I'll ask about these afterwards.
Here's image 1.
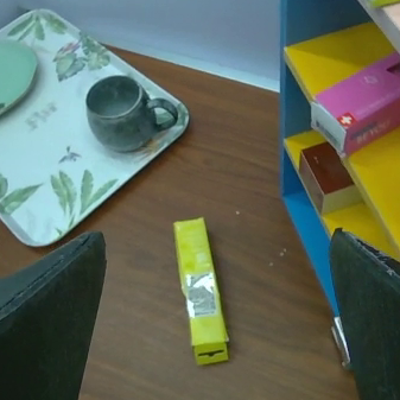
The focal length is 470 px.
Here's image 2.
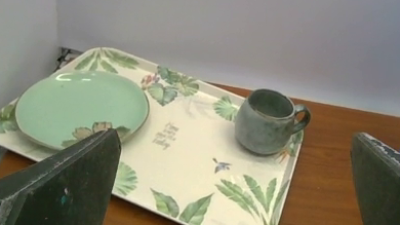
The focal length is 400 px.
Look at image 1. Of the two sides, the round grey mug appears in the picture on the left.
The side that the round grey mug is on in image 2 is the right.
